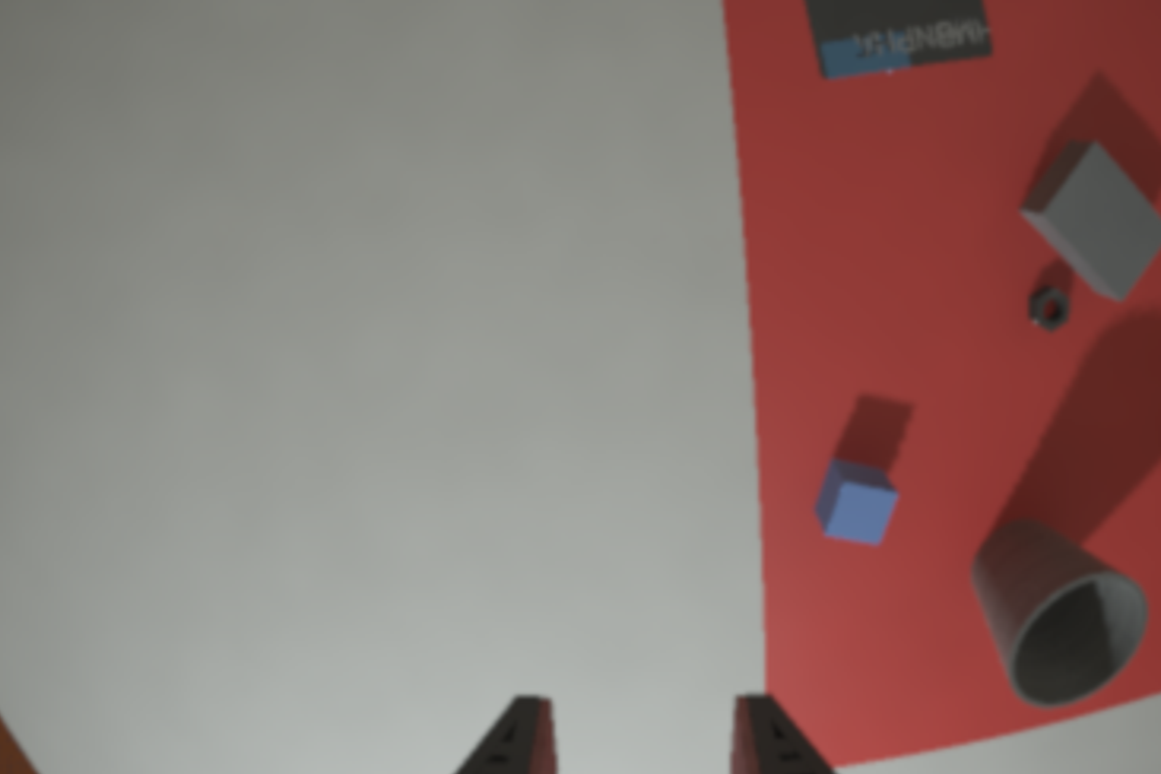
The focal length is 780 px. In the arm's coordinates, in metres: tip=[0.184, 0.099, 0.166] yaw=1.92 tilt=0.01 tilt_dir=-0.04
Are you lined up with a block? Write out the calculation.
Block: at (854, 502)
Spot straight below the gripper: (642, 340)
Error right in the image ≈ 0.097 m
Error up in the image ≈ -0.070 m
Image right, in the arm's axes = (cos(yaw), sin(yaw)) = (cos(1.92), sin(1.92)) = (-0.342, 0.940)
Image up, in the arm's axes = (-sin(yaw), cos(yaw)) = (-0.940, -0.342)
Move = error right * image right + error up * image up = 0.097 * (-0.342, 0.940) + (-0.070) * (-0.940, -0.342) = (0.033, 0.115) m
New position = tip + move = (0.184, 0.099) + (0.033, 0.115) = (0.217, 0.214) m
Length of the move = sqrt(0.033^2 + 0.115^2) = 0.120 m
Lined up (within 0.02 m)? 0.120 >= 0.02, so no
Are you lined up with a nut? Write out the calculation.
Nut: at (1057, 309)
Spot straight below the gripper: (642, 340)
Error right in the image ≈ 0.204 m
Error up in the image ≈ 0.015 m
Image right, in the arm's axes = (cos(yaw), sin(yaw)) = (cos(1.92), sin(1.92)) = (-0.342, 0.940)
Image up, in the arm's axes = (-sin(yaw), cos(yaw)) = (-0.940, -0.342)
Move = error right * image right + error up * image up = 0.204 * (-0.342, 0.940) + 0.015 * (-0.940, -0.342) = (-0.084, 0.187) m
New position = tip + move = (0.184, 0.099) + (-0.084, 0.187) = (0.100, 0.286) m
Length of the move = sqrt((-0.084)^2 + 0.187^2) = 0.205 m
Lined up (within 0.02 m)? 0.205 >= 0.02, so no
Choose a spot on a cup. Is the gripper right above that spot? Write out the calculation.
Cup: at (1064, 632)
Spot straight below the gripper: (642, 340)
Error right in the image ≈ 0.222 m
Error up in the image ≈ -0.150 m
Image right, in the arm's axes = (cos(yaw), sin(yaw)) = (cos(1.92), sin(1.92)) = (-0.342, 0.940)
Image up, in the arm's axes = (-sin(yaw), cos(yaw)) = (-0.940, -0.342)
Move = error right * image right + error up * image up = 0.222 * (-0.342, 0.940) + (-0.150) * (-0.940, -0.342) = (0.065, 0.260) m
New position = tip + move = (0.184, 0.099) + (0.065, 0.260) = (0.249, 0.359) m
Length of the move = sqrt(0.065^2 + 0.260^2) = 0.268 m
Lined up (within 0.02 m)? 0.268 >= 0.02, so no
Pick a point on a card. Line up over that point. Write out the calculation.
Card: at (896, 11)
Spot straight below the gripper: (642, 340)
Error right in the image ≈ 0.115 m
Error up in the image ≈ 0.151 m
Image right, in the arm's axes = (cos(yaw), sin(yaw)) = (cos(1.92), sin(1.92)) = (-0.342, 0.940)
Image up, in the arm's axes = (-sin(yaw), cos(yaw)) = (-0.940, -0.342)
Move = error right * image right + error up * image up = 0.115 * (-0.342, 0.940) + 0.151 * (-0.940, -0.342) = (-0.181, 0.056) m
New position = tip + move = (0.184, 0.099) + (-0.181, 0.056) = (0.003, 0.155) m
Length of the move = sqrt((-0.181)^2 + 0.056^2) = 0.189 m
Already lined up (within 0.02 m)? 0.189 >= 0.02, so no
